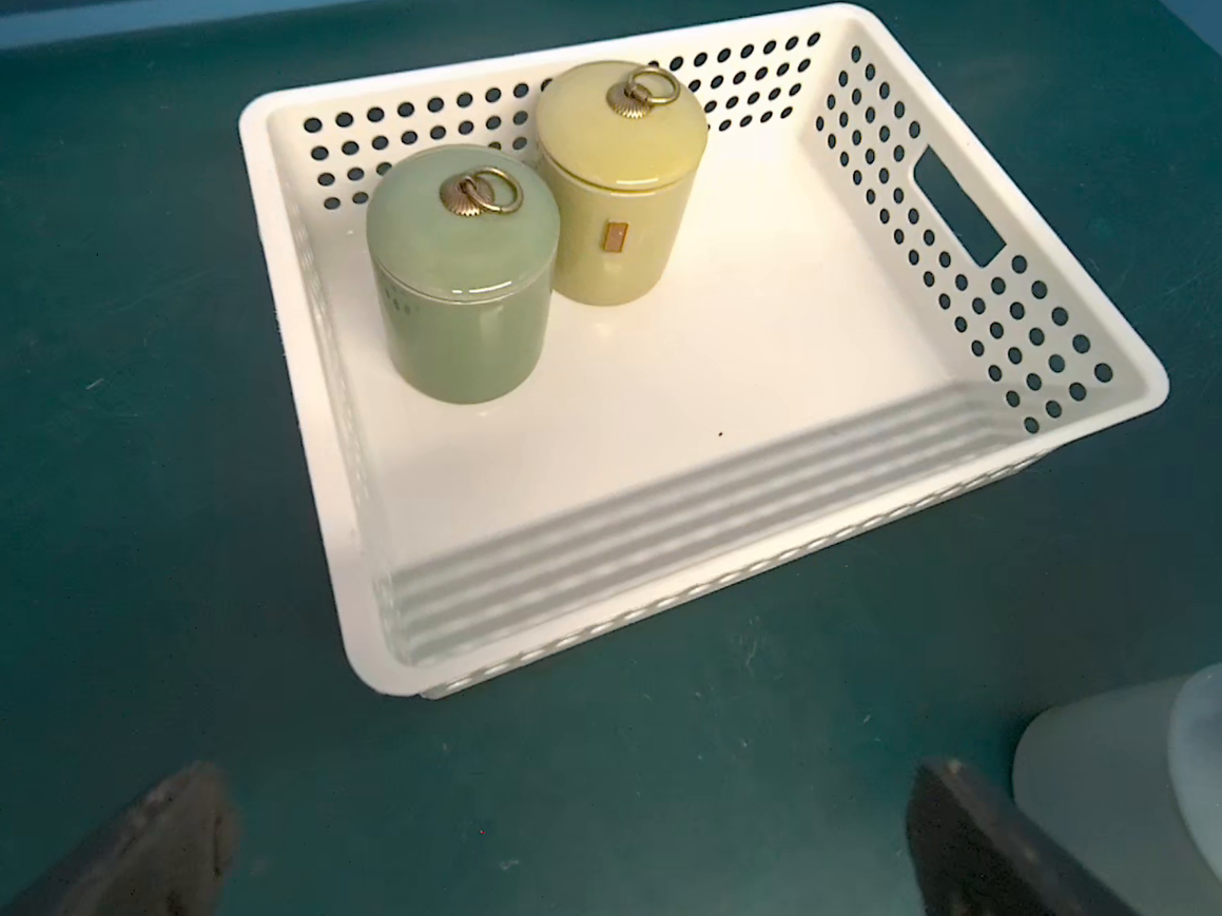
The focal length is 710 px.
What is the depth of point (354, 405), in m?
0.33
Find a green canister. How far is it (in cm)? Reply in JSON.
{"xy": [463, 213], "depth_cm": 28.1}
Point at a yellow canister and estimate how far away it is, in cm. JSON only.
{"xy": [618, 113], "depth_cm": 31.5}
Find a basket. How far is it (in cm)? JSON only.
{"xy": [877, 340], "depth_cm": 38.1}
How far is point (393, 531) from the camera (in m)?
0.30
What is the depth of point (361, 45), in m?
0.45
